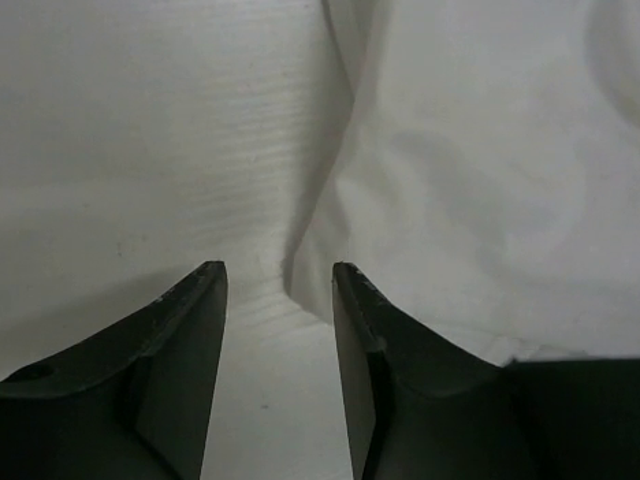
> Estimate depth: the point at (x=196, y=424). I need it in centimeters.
11.3 centimeters
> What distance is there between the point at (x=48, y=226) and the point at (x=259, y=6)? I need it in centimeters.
9.6 centimeters
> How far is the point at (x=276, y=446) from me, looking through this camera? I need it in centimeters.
20.7 centimeters
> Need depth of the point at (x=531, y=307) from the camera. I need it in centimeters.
23.6 centimeters
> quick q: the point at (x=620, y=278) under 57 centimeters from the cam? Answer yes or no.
Yes
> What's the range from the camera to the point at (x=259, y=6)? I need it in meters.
0.167 meters
